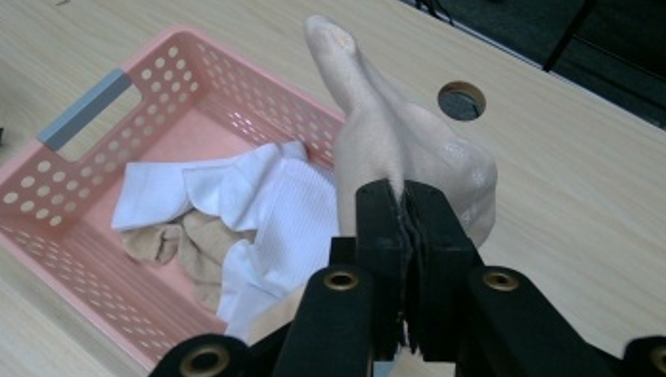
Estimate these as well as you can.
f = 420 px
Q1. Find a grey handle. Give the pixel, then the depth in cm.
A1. (x=85, y=110), 32.7 centimetres

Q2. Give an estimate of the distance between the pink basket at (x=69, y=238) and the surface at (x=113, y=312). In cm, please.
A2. The 3D distance between the pink basket at (x=69, y=238) and the surface at (x=113, y=312) comes to 11.9 centimetres.

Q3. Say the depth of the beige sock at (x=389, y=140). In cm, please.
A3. The camera is separated from the beige sock at (x=389, y=140) by 13.1 centimetres.

